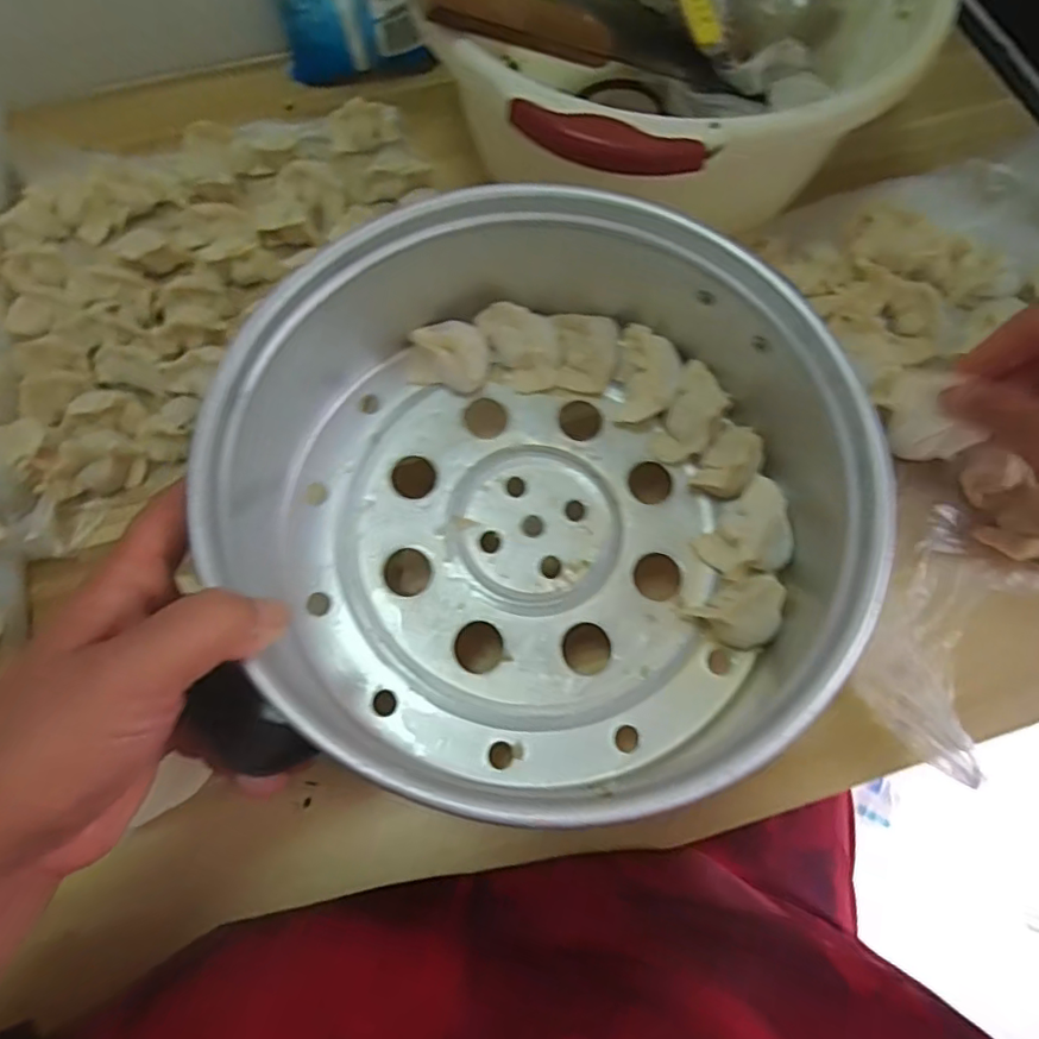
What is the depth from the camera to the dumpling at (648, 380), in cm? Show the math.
Edge pixels: (644, 325), (632, 424)
True span across the line of sight ≈ 5.2 cm
Span in pixels = √((644 − 632)² + (424 − 325)²) = 100 px
Focal length ≈ 670 px
Distance = focal length × true span ÷ span in pixels = 670 × 5.2 ÷ 100 = 34.8 cm
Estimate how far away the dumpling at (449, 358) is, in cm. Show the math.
Edge pixels: (410, 357), (490, 357)
True span across the line of sight ≈ 4.2 cm
Span in pixels = 490 − 410 = 80 px
Distance = focal length × true span ÷ span in pixels = 670 × 4.2 ÷ 80 = 35.2 cm
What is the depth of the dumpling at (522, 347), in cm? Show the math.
Edge pixels: (517, 305), (517, 391)
True span across the line of sight ≈ 4.6 cm
Span in pixels = 391 − 305 = 86 px
Distance = focal length × true span ÷ span in pixels = 670 × 4.6 ÷ 86 = 35.8 cm
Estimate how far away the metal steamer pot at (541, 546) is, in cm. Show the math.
Edge pixels: (186, 506), (896, 506)
True span across the line of sight ≈ 31.3 cm
Span in pixels = 896 − 186 = 710 px
Distance = focal length × true span ÷ span in pixels = 670 × 31.3 ÷ 710 = 29.5 cm
